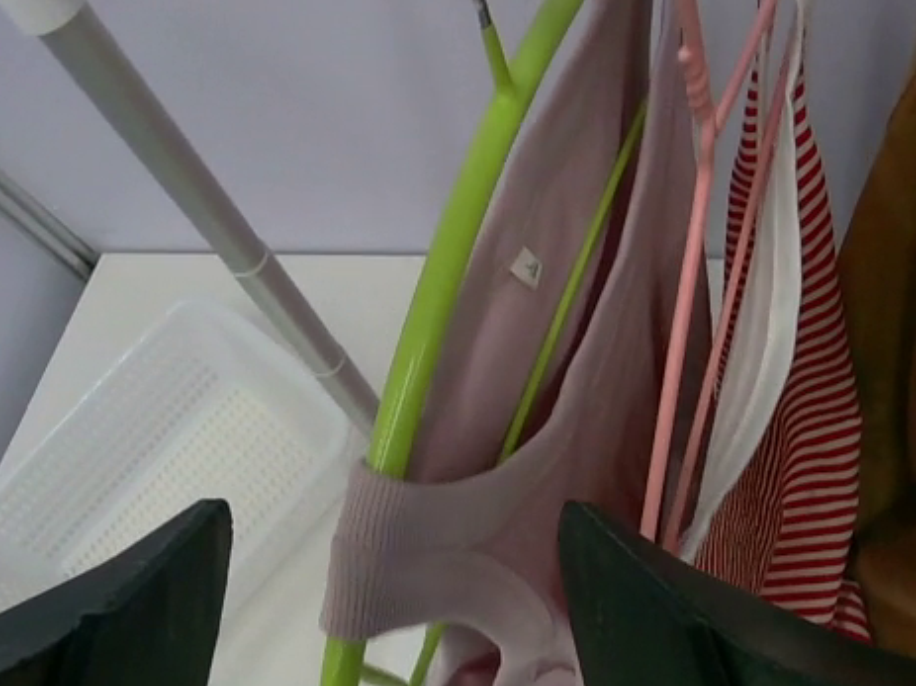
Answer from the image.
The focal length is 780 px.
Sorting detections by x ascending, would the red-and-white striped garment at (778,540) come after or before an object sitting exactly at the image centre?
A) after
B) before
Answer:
A
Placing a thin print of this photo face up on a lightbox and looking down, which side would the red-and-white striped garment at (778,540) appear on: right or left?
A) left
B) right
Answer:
B
